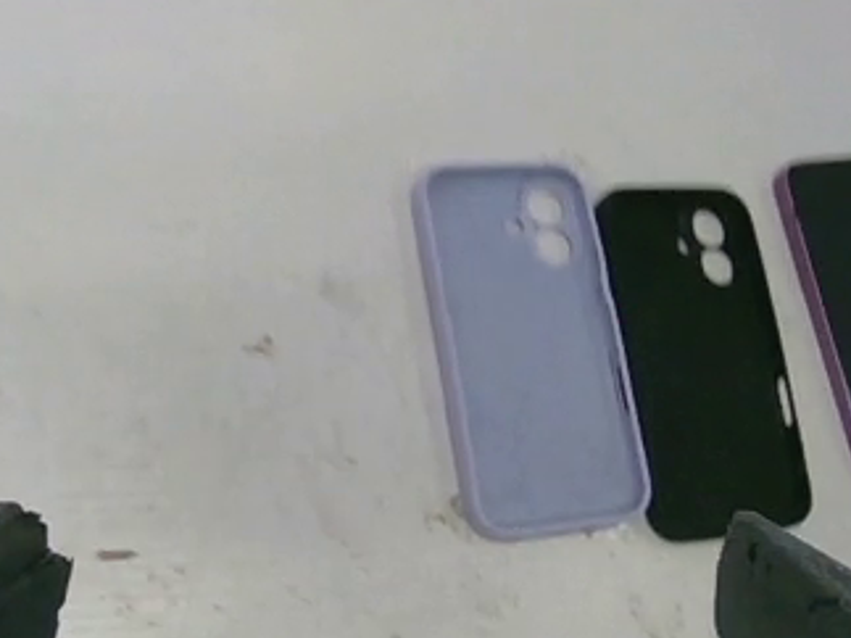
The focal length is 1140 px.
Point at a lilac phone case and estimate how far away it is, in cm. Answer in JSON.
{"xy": [541, 420], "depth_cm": 45.3}
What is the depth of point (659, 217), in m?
0.491
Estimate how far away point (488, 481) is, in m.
0.439
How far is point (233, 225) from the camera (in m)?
0.431
